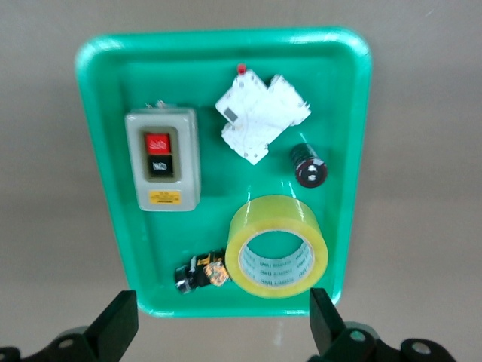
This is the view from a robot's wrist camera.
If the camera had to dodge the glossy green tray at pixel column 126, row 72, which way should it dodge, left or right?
right
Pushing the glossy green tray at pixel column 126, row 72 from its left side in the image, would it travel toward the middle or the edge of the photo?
the middle
